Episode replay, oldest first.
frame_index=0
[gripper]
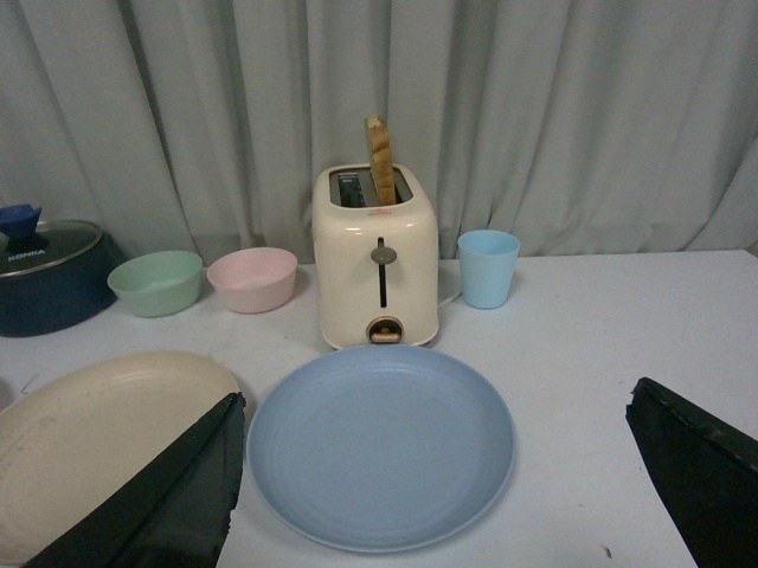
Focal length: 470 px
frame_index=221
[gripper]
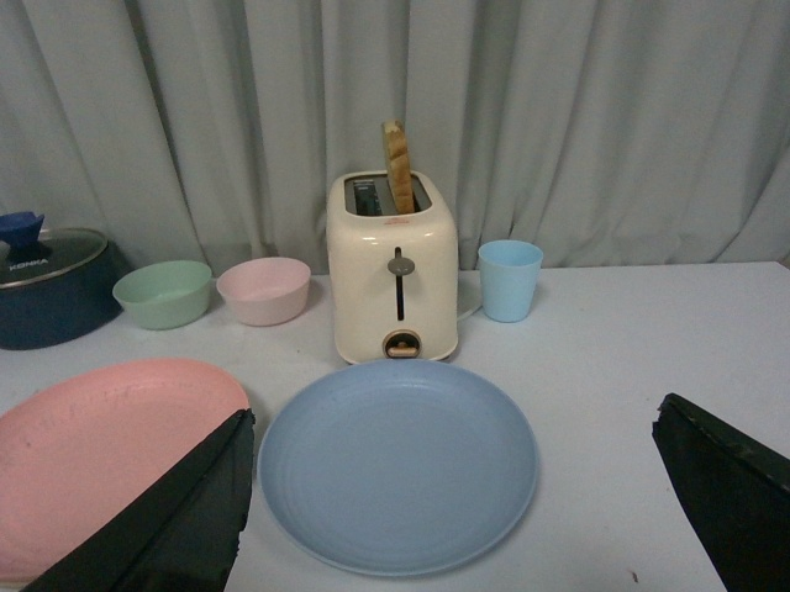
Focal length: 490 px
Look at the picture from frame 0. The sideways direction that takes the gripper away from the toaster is right.
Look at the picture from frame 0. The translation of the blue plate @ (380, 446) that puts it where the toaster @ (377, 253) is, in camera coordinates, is 0.003 metres left, 0.171 metres up and 0.027 metres forward.
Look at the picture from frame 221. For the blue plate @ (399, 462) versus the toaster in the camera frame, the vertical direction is down.
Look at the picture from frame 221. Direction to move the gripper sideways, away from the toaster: right.
